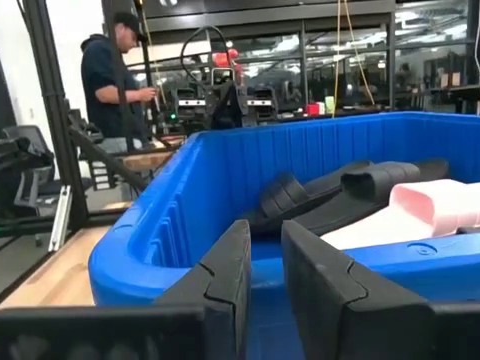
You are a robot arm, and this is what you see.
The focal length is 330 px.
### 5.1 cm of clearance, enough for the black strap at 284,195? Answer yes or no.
no

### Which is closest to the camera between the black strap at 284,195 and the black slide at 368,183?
black slide

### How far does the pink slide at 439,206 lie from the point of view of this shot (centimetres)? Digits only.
36.2

